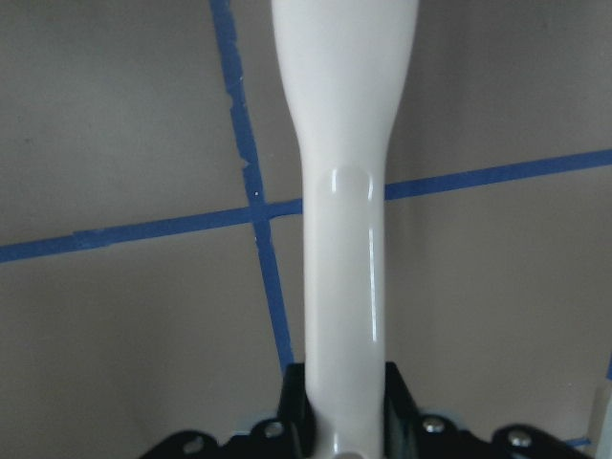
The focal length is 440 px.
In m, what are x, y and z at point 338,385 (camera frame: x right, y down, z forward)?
(0.009, 0.046, 0.133)

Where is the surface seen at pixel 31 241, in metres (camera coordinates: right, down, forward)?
(-0.151, 0.006, 0.242)

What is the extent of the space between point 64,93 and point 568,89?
260mm

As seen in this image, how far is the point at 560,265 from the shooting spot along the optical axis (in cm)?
28.8

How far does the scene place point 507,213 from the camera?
268mm

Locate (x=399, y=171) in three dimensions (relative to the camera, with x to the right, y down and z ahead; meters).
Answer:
(0.052, -0.033, 0.249)

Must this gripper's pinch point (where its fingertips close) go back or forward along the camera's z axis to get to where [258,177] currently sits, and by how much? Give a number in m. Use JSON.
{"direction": "forward", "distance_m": 0.081}

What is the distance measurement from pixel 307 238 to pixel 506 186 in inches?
6.79

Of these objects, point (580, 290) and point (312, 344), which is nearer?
point (312, 344)

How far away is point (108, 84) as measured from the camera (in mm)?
213

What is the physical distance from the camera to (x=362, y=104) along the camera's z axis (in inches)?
5.04

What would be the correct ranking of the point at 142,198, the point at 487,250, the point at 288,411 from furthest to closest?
1. the point at 487,250
2. the point at 142,198
3. the point at 288,411

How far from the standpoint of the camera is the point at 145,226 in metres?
0.246

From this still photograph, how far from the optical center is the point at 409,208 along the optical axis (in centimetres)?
25.9

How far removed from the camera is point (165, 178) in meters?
0.236

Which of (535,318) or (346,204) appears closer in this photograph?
(346,204)

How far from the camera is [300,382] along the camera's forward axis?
142 millimetres

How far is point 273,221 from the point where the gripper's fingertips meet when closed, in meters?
0.116

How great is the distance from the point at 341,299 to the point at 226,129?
132 millimetres

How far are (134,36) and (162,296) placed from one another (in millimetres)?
143

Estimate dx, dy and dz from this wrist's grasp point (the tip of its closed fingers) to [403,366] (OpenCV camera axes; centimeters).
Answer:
(5.4, 3.7, 14.9)

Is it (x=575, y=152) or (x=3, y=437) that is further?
(x=3, y=437)

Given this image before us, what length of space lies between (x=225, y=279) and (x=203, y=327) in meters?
0.037

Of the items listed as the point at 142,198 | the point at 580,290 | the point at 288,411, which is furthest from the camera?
the point at 580,290

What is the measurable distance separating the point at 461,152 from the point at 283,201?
0.339 ft

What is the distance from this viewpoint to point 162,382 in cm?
29.2

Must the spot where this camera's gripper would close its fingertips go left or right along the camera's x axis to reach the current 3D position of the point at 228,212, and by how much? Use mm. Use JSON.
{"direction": "left", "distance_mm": 56}
